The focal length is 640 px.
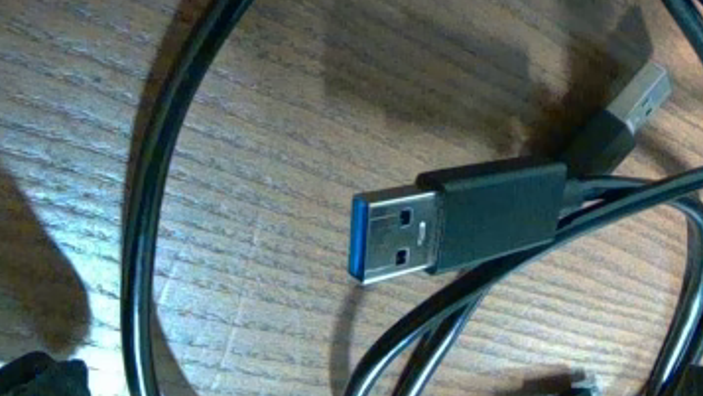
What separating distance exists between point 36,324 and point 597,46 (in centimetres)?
10.9

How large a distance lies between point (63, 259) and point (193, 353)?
29 mm

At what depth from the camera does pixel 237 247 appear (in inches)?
4.29

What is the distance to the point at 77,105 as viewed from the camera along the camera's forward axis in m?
0.09

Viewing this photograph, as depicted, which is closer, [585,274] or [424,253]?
[424,253]

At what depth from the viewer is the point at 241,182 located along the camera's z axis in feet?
0.34

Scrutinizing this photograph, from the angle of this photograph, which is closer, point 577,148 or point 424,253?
point 424,253

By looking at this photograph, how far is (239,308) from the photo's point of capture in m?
0.12

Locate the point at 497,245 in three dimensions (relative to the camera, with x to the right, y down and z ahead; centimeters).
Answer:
(2.3, 0.7, 10.0)

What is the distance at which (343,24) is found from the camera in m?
0.10

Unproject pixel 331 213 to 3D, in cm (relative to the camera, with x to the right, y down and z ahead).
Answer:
(-0.3, 0.3, 11.4)

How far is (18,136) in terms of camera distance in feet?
0.29

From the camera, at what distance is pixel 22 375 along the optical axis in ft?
0.28

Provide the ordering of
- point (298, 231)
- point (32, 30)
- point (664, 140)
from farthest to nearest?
point (664, 140), point (298, 231), point (32, 30)

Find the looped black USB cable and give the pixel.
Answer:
(481, 207)

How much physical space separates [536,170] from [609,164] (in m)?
0.03

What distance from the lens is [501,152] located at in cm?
12.3
